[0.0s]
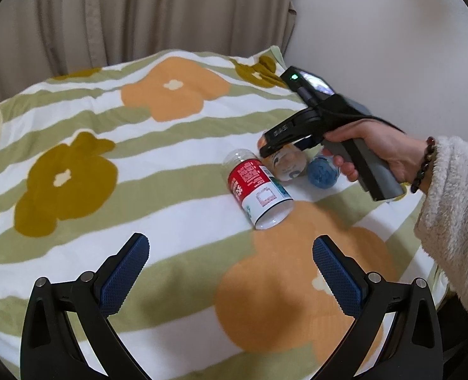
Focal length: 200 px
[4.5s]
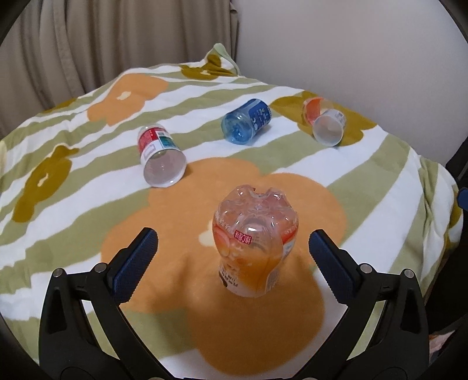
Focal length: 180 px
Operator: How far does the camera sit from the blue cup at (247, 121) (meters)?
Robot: about 0.322 m
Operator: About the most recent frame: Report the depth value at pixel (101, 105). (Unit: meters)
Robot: about 0.462 m
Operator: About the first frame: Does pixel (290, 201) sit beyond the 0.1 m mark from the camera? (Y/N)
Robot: Y
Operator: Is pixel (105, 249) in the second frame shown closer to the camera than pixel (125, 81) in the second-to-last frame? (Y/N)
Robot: Y
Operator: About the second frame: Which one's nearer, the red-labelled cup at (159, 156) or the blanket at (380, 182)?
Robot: the red-labelled cup
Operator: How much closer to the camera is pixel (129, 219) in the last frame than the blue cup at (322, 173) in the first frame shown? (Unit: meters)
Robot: 0.113 m
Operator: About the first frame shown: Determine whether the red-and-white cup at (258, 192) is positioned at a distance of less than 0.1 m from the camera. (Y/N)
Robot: N
